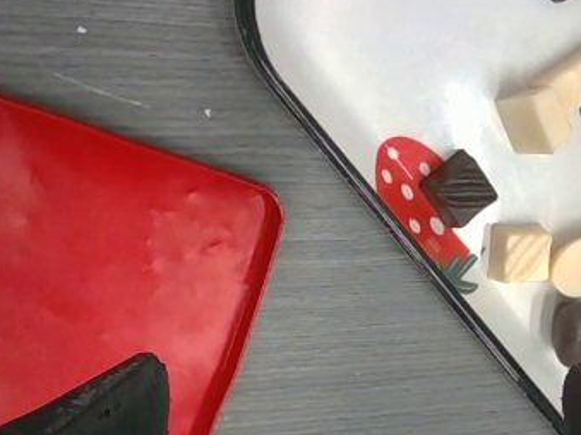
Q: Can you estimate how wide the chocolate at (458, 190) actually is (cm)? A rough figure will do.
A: about 3cm
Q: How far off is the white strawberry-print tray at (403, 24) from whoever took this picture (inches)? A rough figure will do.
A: about 12in
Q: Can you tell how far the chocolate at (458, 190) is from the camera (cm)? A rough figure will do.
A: about 33cm
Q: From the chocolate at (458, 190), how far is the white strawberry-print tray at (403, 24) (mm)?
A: about 74mm
